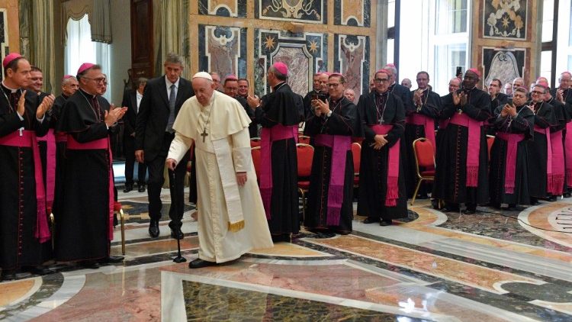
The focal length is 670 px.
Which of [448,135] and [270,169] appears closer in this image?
[270,169]

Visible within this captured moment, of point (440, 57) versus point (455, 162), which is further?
point (440, 57)

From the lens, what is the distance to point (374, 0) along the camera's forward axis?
1198cm

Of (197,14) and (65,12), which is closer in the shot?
(197,14)

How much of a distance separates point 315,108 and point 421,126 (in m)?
3.30

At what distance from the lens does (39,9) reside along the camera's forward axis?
970 cm

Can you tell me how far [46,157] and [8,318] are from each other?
1.71m

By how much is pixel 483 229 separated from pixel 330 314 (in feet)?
11.6

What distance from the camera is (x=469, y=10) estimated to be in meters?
13.2

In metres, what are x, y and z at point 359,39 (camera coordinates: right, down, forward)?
(1.31, -2.16, 11.86)

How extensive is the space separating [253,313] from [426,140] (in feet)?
17.0

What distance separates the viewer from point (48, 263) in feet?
17.9

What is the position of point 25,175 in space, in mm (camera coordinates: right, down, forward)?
(-1957, 112, 5023)

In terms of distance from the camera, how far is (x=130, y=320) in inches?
159

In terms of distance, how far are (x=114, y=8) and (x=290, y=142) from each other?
10.0 metres

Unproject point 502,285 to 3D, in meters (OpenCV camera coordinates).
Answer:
(1.57, 0.90, 4.85)

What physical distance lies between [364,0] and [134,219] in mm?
6376

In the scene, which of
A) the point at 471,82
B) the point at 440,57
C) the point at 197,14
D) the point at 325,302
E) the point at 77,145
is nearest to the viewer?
the point at 325,302

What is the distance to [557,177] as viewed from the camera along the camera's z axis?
942 cm

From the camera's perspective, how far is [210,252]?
537 cm

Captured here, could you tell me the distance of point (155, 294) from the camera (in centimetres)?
459

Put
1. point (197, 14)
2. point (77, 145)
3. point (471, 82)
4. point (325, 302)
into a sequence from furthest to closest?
point (197, 14), point (471, 82), point (77, 145), point (325, 302)

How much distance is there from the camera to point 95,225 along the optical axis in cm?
530
